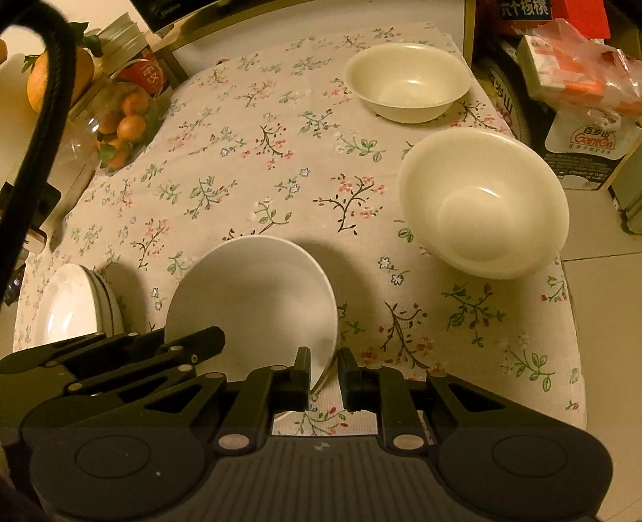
I want the one farther from the camera, the point at [523, 68] or the point at [188, 263]. Answer: The point at [523, 68].
distance from camera to the point at [191, 215] (centimetres)? A rough figure will do. Answer: Approx. 26 cm.
closest to cam between the point at [206, 194] and the point at [292, 45]? Answer: The point at [206, 194].
Straight-line distance, the point at [191, 215] to the point at [292, 45] (centimetres)? A rough figure will do. Answer: Approx. 30 cm.
